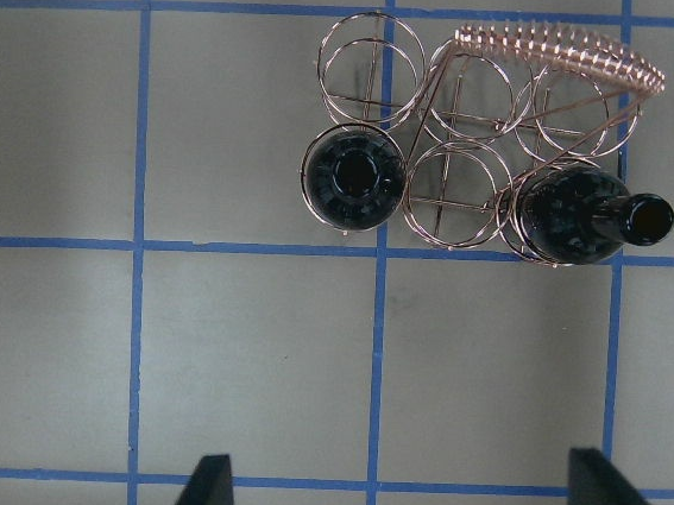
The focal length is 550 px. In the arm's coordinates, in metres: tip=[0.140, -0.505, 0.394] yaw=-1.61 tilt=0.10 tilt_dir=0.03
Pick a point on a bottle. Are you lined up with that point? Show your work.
Bottle: pixel (579, 213)
Going straight down, the gripper lands at: (372, 320)
Error right in the picture ≈ 0.138 m
Error up in the picture ≈ 0.089 m
Picture right, in the arm's axes = (cos(yaw), sin(yaw)) = (cos(-1.61), sin(-1.61)) = (-0.039, -0.999)
Picture up, in the arm's axes = (-sin(yaw), cos(yaw)) = (0.999, -0.039)
Move = error right × picture right + error up × picture up = 0.138 × (-0.039, -0.999) + 0.089 × (0.999, -0.039) = (0.084, -0.141) m
Goal = tip + move = (0.140, -0.505) + (0.084, -0.141) = (0.224, -0.646) m
Distance to move = √(0.084² + (-0.141)²) = 0.164 m
Lined up (within 0.02 m)? 0.164 ≥ 0.02, so no
